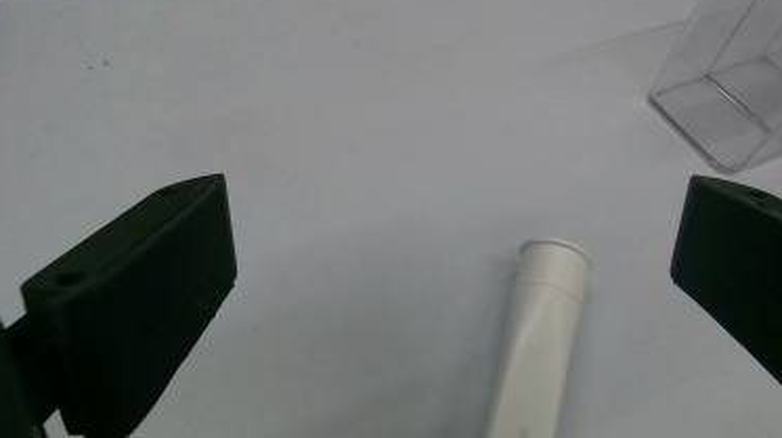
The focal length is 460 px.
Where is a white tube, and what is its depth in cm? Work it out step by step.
Pixel: (554, 267)
Edge pixels: (507, 335), (570, 347)
Size in pixels = sqrt((570 - 507)**2 + (347 - 335)**2) = 64 px
Physical size ~ 2.0 cm
Depth = focal length * physical size / size in pixels = 460 * 2.0 / 64 = 14.4 cm
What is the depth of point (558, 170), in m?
0.21
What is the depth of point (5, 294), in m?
0.17
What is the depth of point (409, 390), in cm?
15.8
